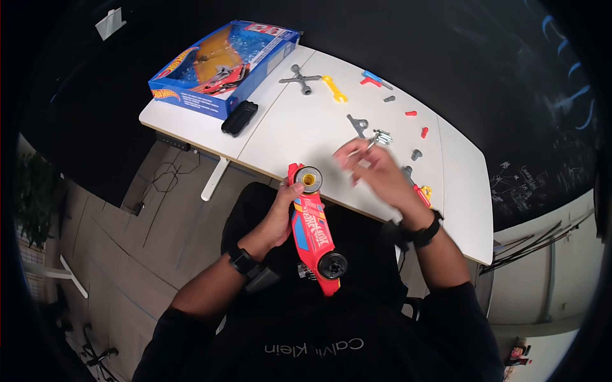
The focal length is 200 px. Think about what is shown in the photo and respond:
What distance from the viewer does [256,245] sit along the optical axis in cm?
30.9

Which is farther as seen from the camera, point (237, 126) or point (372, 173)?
point (237, 126)

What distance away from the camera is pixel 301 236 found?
31.0cm

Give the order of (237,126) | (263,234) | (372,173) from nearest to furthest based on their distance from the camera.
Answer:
(372,173)
(263,234)
(237,126)

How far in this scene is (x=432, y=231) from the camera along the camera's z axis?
0.272 metres

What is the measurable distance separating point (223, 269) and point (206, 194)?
2.873 ft

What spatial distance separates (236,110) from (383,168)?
38.3 cm

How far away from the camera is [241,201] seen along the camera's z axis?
0.566 meters

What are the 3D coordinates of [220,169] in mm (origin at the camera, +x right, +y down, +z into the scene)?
(-557, -148, 1099)

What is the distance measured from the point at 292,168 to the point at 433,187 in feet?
1.571

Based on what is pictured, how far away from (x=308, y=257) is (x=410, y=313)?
1.209 ft

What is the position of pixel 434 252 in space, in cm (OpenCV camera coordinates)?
(21.3, 10.0, 27.8)

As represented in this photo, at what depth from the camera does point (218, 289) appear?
0.274m

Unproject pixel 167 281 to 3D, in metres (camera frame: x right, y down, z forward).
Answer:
(-0.826, 0.501, 0.812)

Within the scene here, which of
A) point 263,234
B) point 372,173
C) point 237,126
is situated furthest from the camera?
point 237,126

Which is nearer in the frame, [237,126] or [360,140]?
[360,140]

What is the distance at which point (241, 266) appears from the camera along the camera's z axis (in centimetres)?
30.3

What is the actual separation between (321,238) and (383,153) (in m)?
0.164

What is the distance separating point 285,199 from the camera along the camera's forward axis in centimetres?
28.4

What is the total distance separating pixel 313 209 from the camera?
0.994 feet

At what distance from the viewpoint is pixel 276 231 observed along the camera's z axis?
1.013ft

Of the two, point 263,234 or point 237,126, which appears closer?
point 263,234

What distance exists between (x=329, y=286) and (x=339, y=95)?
0.545 metres
